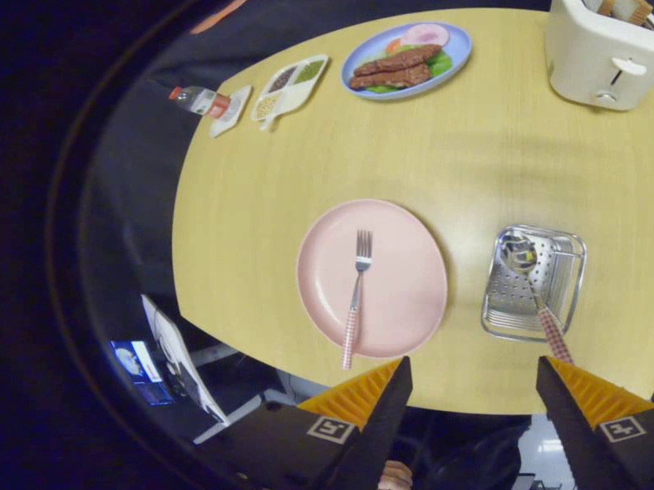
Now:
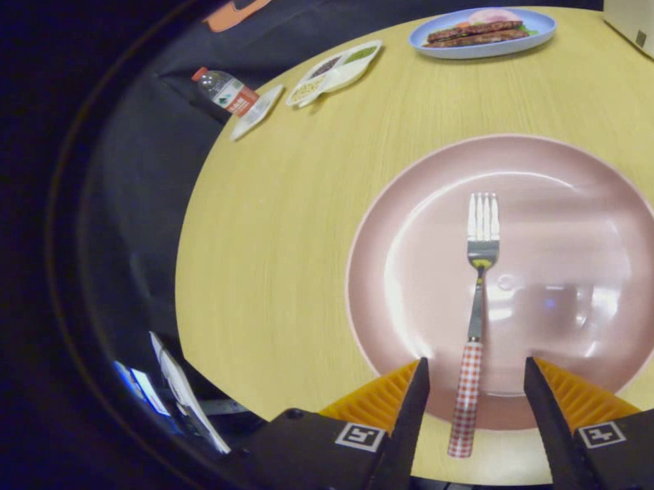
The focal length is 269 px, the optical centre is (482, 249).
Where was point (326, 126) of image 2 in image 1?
[283, 151]
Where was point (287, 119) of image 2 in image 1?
[253, 132]
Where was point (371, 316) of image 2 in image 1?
[312, 290]
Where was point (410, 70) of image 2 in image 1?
[342, 101]
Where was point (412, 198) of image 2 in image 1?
[329, 228]
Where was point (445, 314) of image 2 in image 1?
[345, 291]
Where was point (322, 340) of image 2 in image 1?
[290, 299]
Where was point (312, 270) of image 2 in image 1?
[282, 259]
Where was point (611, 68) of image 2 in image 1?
[502, 105]
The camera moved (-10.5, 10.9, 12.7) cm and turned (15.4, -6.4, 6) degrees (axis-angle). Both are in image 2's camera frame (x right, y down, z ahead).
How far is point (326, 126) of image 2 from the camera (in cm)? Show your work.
Match in image 1: (283, 151)
Lens distortion: too large to triangulate
Depth: about 23.8 cm
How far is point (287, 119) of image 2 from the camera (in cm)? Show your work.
Match in image 1: (253, 132)
Lens distortion: too large to triangulate
Depth: about 26.5 cm
